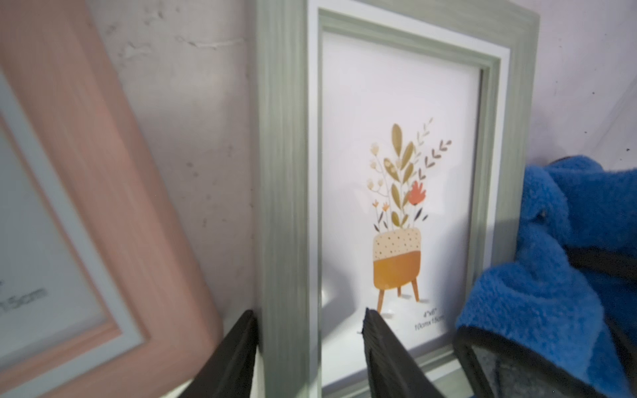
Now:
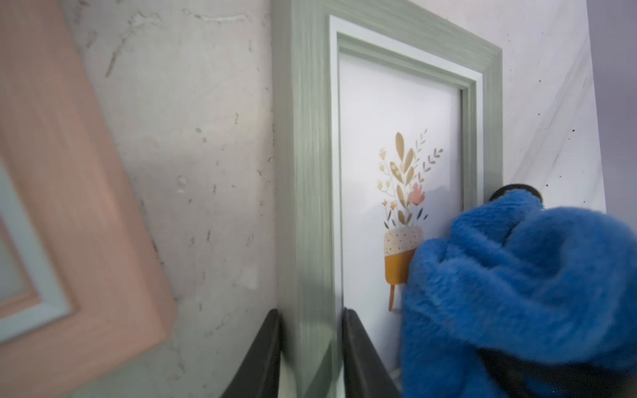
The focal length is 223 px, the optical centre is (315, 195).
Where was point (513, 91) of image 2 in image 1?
[551, 104]
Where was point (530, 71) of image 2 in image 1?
[578, 78]
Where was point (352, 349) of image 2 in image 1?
on the gripper
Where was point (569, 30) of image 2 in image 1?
out of view
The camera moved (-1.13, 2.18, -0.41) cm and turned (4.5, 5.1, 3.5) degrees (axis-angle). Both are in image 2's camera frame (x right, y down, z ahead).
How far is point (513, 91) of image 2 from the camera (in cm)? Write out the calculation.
Same point in image 1: (551, 104)
Lens distortion: small
With the camera's turn undone = (551, 104) rotated by (-4.5, -5.1, -3.5) degrees = (502, 118)
Disparity in y = 118 - 91 = 27 px
Pixels from centre = 118 - 195 = -77 px
Depth = (focal length · move down - pixels from centre · move ahead) / disparity = (223 · 2.18 - (-77) · (-0.41)) / 27 = (486.14 - 31.57) / 27 = 454.57 / 27 = 16.8 cm
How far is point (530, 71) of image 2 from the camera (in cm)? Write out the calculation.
Same point in image 1: (578, 78)
Lens distortion: small, but non-square pixels can throw off triangulation
Depth ≈ 18.9 cm
